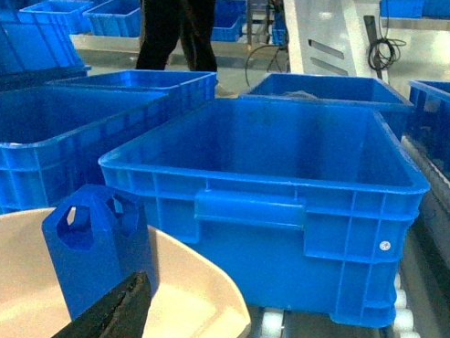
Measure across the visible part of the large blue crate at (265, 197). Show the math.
Physical span ≈ 30.3 cm
Opposite edges: (99, 162), (408, 227)
Span in pixels = √((408 - 99)² + (227 - 162)²) = 316 px
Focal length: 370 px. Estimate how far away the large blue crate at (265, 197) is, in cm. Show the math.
Depth = focal length × physical span / span in pixels = 370 × 30.3 / 316 = 35.5 cm
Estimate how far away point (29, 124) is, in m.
0.77
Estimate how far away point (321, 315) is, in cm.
41.9
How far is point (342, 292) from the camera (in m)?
0.38
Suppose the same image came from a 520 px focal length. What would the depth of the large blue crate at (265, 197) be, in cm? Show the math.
Depth = focal length × physical span / span in pixels = 520 × 30.3 / 316 = 49.9 cm
